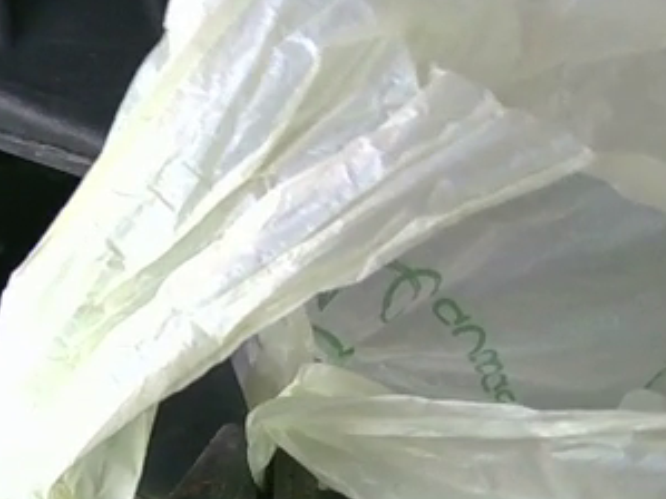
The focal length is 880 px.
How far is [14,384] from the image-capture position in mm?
123

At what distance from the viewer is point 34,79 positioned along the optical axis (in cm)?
11.2

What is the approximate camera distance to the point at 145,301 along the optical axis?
4.44 inches

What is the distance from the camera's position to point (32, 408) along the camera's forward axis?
4.74 inches

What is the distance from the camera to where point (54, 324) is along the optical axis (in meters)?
0.117

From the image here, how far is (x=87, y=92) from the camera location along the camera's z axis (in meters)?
0.111

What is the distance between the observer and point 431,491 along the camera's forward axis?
0.422 ft

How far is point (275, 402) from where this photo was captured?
131 millimetres
